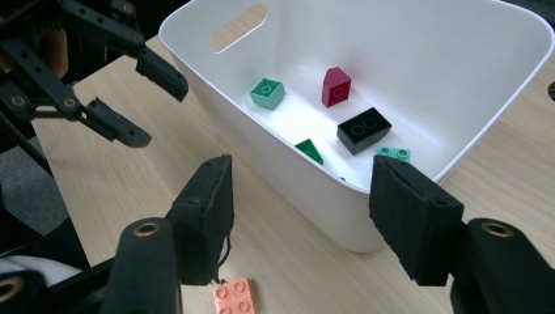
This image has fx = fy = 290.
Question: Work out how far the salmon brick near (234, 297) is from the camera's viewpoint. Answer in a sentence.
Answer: The camera is separated from the salmon brick near (234, 297) by 0.242 metres.

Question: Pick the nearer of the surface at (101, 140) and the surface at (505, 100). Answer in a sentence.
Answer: Weighing the surface at (101, 140) against the surface at (505, 100) for camera distance, the nearer is the surface at (505, 100).

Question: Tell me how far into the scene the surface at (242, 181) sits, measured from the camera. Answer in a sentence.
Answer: The surface at (242, 181) appears at a camera distance of 0.324 metres.

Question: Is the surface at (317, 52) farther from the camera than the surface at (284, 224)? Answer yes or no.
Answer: yes

